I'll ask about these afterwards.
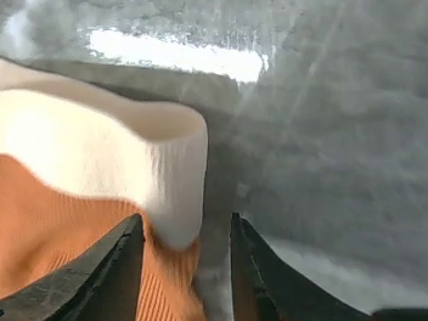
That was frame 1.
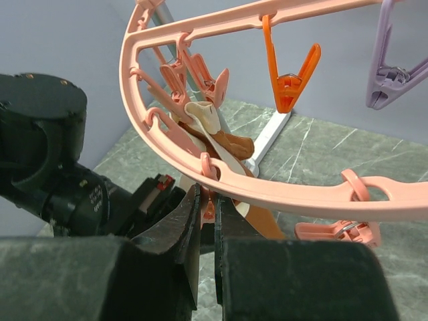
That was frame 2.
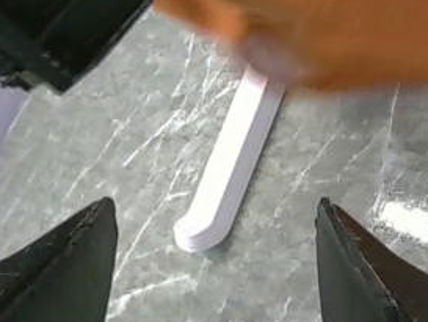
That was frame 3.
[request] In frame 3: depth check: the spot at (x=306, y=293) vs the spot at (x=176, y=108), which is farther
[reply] the spot at (x=176, y=108)
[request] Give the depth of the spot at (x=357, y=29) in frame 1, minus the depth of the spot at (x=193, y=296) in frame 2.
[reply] 3.3 cm
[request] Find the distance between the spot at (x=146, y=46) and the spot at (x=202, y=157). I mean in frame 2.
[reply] approximately 12.1 cm
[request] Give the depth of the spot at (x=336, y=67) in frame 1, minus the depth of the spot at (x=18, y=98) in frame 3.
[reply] -72.1 cm
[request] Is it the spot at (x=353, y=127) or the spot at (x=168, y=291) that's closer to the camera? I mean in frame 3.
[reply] the spot at (x=353, y=127)
